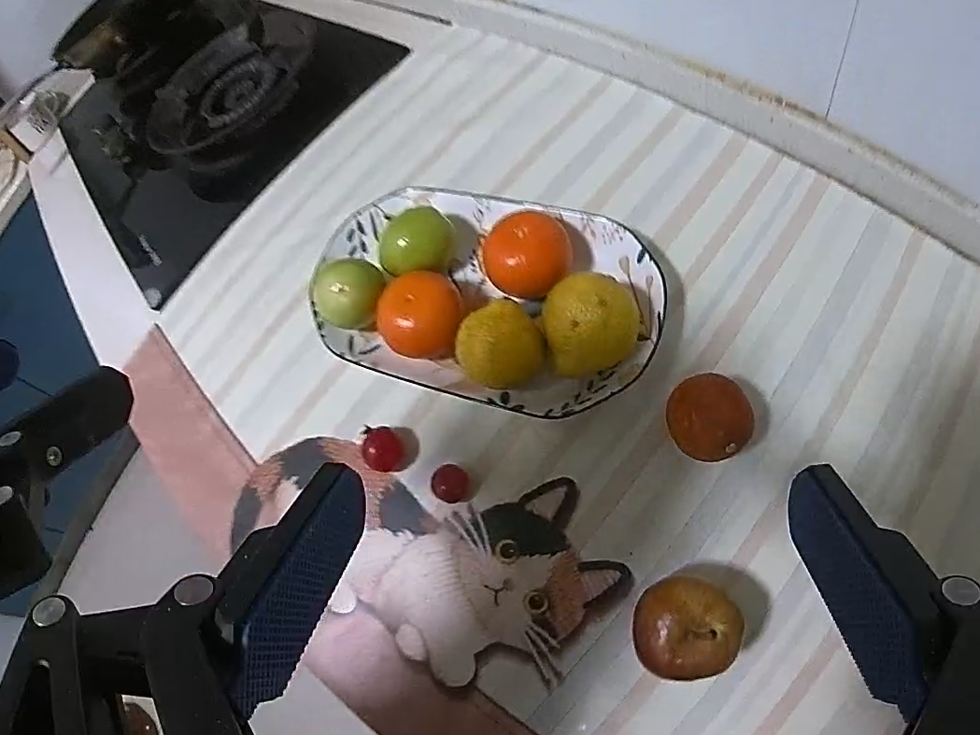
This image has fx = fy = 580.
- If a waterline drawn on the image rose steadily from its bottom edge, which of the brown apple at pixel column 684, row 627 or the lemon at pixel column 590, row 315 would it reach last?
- the lemon
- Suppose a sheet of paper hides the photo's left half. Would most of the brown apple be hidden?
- no
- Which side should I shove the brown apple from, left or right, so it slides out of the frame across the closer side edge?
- left
